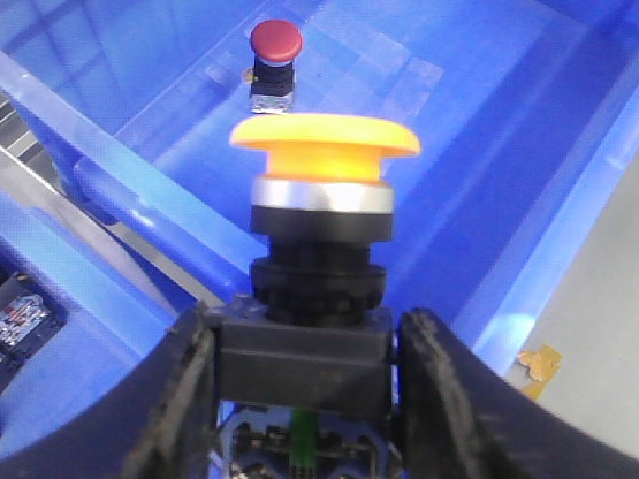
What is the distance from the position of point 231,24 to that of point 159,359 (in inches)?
17.75

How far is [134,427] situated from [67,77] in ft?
1.162

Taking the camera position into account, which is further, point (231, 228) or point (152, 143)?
point (152, 143)

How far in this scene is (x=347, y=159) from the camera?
0.102 m

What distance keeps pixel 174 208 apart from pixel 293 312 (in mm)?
155

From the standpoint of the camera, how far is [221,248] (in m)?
0.239

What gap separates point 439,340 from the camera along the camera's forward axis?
0.097m

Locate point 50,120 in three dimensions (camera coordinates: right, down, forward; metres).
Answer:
(-0.126, -0.056, 0.261)

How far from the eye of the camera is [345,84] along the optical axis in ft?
1.587

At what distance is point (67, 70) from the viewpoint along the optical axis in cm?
36.2

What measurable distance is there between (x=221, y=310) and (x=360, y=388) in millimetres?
31

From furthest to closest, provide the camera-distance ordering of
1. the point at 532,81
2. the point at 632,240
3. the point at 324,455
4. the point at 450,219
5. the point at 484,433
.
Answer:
1. the point at 632,240
2. the point at 532,81
3. the point at 450,219
4. the point at 324,455
5. the point at 484,433

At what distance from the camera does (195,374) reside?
8.9cm

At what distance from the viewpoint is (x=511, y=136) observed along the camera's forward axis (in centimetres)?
47.5

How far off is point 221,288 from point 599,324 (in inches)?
45.00

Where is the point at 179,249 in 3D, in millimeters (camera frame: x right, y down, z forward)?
(-64, 4, 256)

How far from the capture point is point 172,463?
0.078 m

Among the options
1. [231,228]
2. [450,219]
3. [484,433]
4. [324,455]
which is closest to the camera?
[484,433]

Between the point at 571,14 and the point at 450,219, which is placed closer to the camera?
the point at 450,219

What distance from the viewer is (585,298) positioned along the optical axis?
4.019ft

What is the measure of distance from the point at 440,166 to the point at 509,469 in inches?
16.11

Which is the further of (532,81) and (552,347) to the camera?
(552,347)

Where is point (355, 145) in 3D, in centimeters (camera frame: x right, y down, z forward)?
(0.6, -1.7, 10.2)
